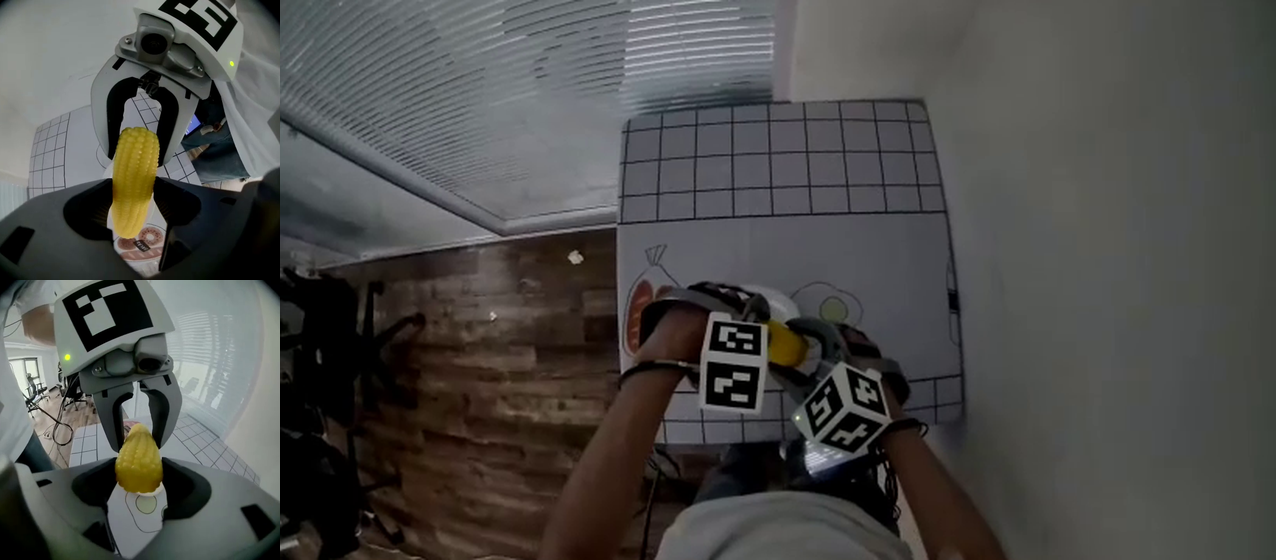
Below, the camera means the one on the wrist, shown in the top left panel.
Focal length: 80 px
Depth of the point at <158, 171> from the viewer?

Its depth is about 0.214 meters.

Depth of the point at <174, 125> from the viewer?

Its depth is about 0.098 meters.

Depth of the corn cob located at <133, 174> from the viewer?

Its depth is about 0.059 meters.

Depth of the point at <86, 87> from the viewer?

Its depth is about 0.247 meters.

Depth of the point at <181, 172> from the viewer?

Its depth is about 0.216 meters.

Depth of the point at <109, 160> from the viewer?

Its depth is about 0.216 meters.

